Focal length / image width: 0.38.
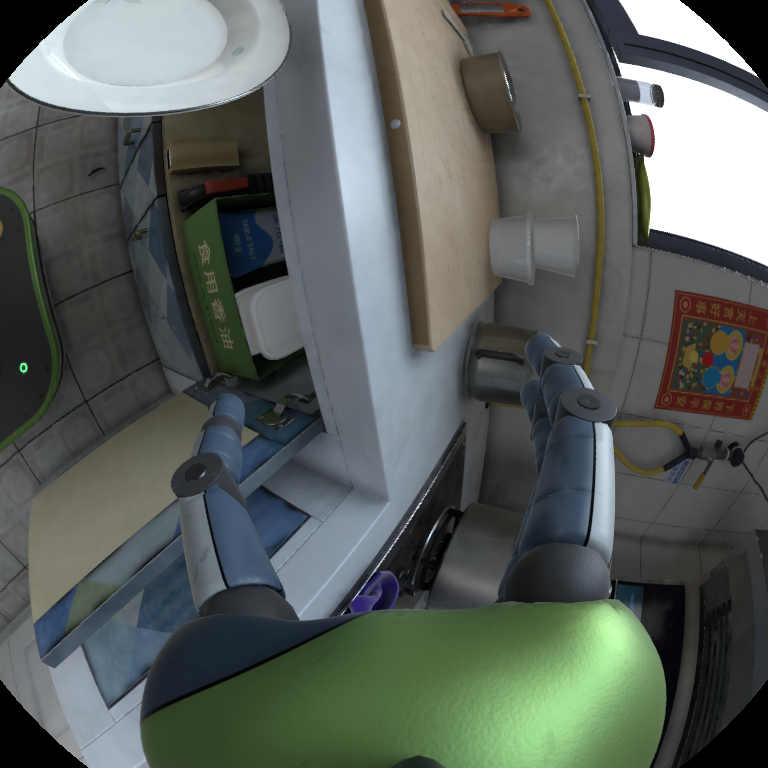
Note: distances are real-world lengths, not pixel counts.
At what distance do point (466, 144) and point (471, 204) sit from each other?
10.5 cm

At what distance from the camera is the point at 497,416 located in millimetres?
843

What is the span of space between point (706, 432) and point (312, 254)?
104.2 cm

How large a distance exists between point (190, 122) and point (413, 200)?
1.687ft

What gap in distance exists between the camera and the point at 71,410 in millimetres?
453

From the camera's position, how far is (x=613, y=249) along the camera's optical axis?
1.515 ft

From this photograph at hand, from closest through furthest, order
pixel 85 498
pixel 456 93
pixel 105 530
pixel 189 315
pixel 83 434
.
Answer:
pixel 105 530, pixel 85 498, pixel 456 93, pixel 189 315, pixel 83 434

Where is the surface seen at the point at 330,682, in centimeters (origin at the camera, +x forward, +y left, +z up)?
(1.9, 0.6, -3.2)

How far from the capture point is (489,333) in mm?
485

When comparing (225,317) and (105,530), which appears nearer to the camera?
(105,530)

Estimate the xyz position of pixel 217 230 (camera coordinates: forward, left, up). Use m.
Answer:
(0.334, 0.240, 0.222)

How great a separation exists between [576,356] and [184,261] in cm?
57.1

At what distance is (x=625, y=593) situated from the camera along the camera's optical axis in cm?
46.6

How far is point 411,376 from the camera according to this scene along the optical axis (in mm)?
334

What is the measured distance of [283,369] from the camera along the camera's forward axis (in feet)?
1.74

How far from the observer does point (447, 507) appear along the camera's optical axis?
572mm

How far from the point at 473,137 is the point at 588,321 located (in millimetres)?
485

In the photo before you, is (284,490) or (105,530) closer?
(105,530)

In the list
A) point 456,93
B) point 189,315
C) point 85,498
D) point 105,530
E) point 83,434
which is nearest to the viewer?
point 105,530

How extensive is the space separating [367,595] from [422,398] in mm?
269

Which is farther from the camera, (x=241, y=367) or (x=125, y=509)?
(x=241, y=367)

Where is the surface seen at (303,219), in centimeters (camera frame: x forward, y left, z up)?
(21.2, 6.8, 13.8)

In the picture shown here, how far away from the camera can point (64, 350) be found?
15.19 inches
